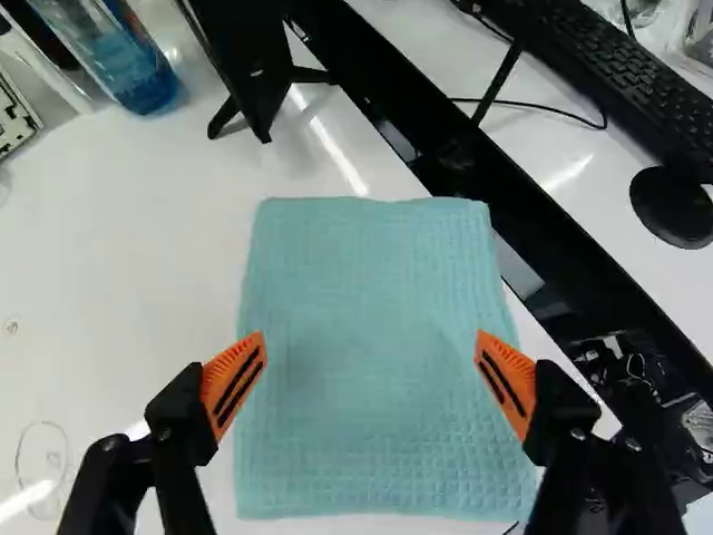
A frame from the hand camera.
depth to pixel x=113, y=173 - 26.9 cm.
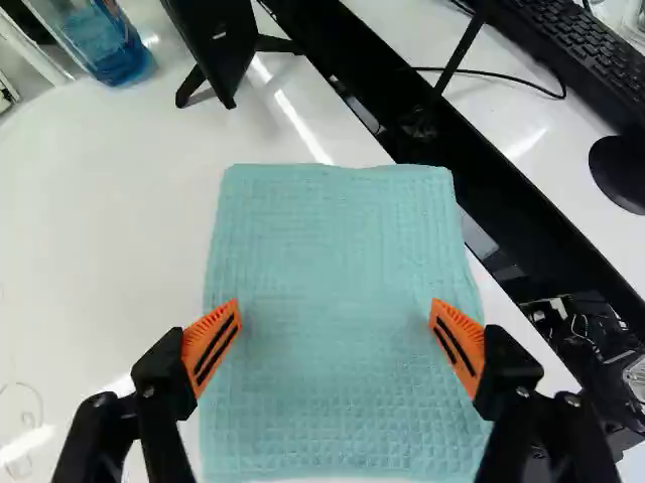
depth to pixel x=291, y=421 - 16.7 cm.
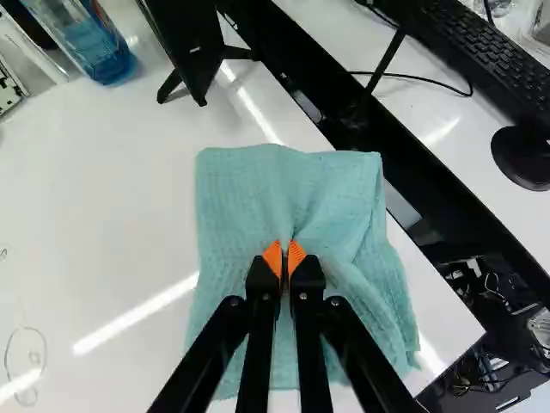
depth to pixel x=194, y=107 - 27.3 cm.
